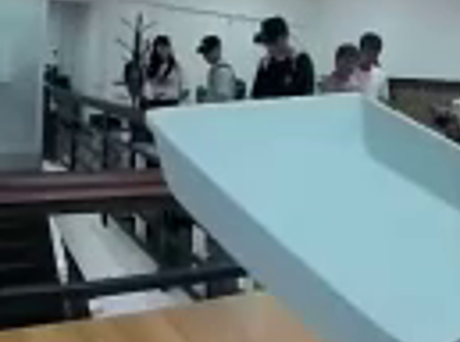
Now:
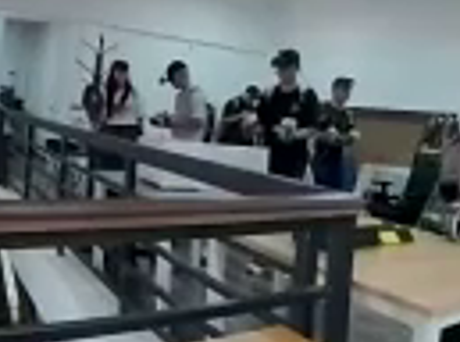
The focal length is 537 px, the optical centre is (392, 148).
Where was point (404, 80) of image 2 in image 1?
[441, 49]
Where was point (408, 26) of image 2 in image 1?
out of view
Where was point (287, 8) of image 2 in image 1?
out of view
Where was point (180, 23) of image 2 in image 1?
out of view
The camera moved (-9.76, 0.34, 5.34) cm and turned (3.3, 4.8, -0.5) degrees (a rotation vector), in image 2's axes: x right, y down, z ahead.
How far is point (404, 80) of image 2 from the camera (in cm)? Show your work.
Match in image 1: (441, 49)
Lens distortion: small
Corrected for the turn = (441, 49) rotated by (-3.3, -4.8, 0.5) degrees = (396, 81)
Disparity in x = 396 - 404 = -8 px, too small to triangulate
Estimated depth ≈ 574.8 cm
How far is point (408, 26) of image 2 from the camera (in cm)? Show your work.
Match in image 1: out of view, so can't triangulate
Estimated depth ≈ 576.5 cm
